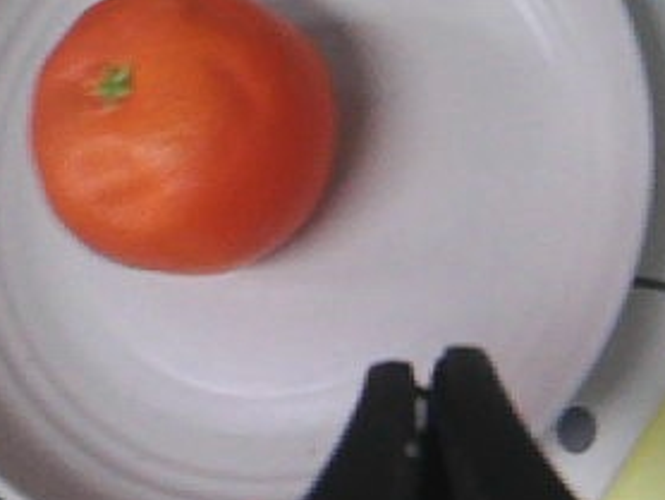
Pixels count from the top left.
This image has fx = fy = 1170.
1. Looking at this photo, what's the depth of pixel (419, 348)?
around 11.4 in
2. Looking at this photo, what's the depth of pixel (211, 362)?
around 11.9 in
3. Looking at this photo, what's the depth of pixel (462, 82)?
around 11.8 in
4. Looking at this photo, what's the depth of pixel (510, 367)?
around 11.1 in
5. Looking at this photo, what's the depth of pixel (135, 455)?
around 11.8 in
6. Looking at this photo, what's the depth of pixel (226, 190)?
around 10.0 in
